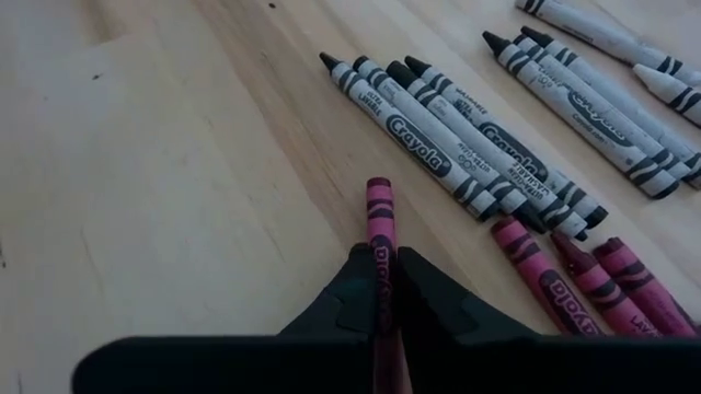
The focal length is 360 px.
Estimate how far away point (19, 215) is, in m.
0.11
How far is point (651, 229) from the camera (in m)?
0.12
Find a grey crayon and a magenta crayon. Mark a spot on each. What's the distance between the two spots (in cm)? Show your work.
Grey crayon: pixel (563, 220), depth: about 10.7 cm
Magenta crayon: pixel (615, 255), depth: about 10.5 cm
Gap across the image: about 1.8 cm
Depth gap = 10.7 - 10.5 = 0.2 cm
Distance = sqrt(gap across the image^2 + depth gap^2) = sqrt(1.8^2 + 0.2^2) = 1.8 cm
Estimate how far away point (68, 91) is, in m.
0.13
